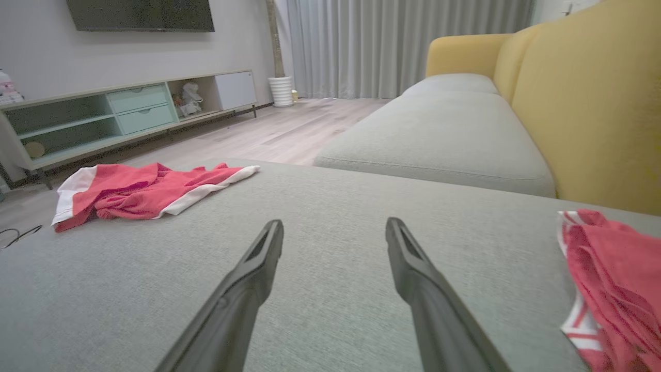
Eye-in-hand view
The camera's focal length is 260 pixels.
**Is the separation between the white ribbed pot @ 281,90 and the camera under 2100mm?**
No.

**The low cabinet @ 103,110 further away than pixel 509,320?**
Yes.

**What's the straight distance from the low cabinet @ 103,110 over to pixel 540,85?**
roughly 2472mm

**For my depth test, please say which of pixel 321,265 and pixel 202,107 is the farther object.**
Pixel 202,107, I'd say.

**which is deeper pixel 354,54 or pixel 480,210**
Pixel 354,54 is further away.

